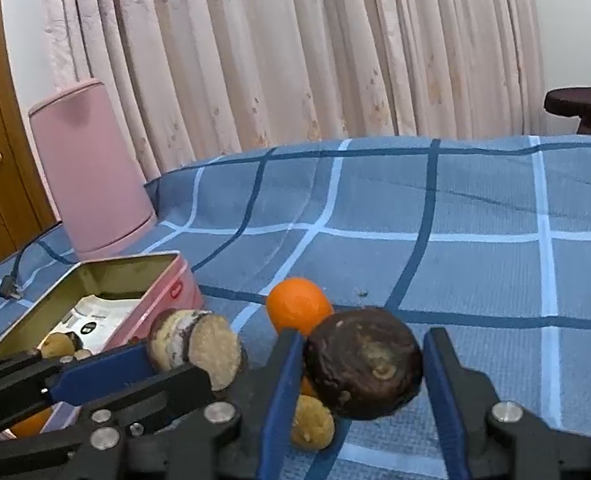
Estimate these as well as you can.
Of pixel x=354, y=61 and pixel x=203, y=178, nearest the camera position is pixel x=203, y=178.
Of pixel x=310, y=126 and pixel x=25, y=220, the shallower in depth is pixel x=25, y=220.
The depth of pixel x=425, y=32 is 148 cm.
